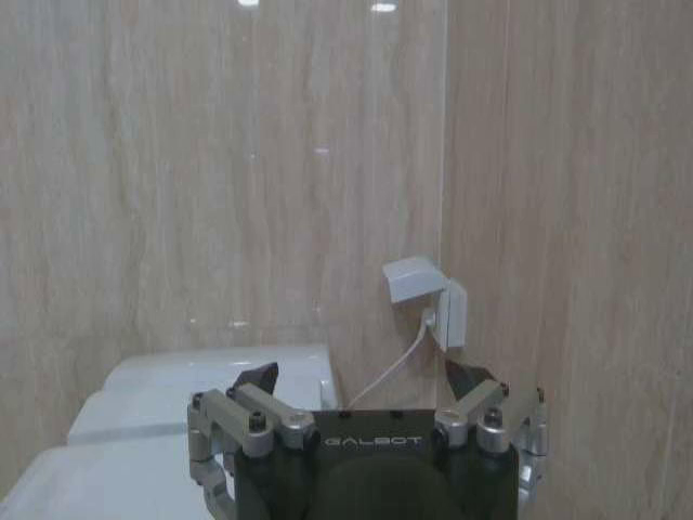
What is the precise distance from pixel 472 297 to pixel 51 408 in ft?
2.988

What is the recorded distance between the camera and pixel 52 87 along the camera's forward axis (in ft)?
2.288

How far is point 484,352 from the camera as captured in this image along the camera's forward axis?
1.998ft

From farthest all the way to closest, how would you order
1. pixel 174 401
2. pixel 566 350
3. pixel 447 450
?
pixel 174 401 → pixel 566 350 → pixel 447 450

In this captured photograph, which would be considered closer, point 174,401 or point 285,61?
point 174,401

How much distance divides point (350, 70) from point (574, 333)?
560mm

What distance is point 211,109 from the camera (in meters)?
0.725

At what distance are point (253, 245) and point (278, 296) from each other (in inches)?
3.96

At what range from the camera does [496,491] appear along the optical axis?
12.0 centimetres

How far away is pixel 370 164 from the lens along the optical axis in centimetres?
77.1

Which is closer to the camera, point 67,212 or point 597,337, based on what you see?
point 597,337

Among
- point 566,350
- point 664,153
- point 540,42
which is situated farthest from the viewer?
point 540,42

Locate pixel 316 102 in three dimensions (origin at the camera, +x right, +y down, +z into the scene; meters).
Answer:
(-0.068, -0.257, 0.742)

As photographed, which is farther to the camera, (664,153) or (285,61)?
(285,61)

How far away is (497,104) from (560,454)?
1.271 ft

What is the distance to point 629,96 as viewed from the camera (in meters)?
0.331

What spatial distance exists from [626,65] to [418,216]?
0.478 m

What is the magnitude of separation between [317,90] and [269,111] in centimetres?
10.7

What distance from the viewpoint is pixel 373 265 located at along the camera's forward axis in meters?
0.802

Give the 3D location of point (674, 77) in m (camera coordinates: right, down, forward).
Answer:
(0.269, -0.117, 0.291)

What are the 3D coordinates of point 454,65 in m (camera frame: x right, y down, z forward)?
(0.214, -0.306, 0.717)

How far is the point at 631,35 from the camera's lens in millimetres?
328

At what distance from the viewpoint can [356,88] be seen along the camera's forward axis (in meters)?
0.746
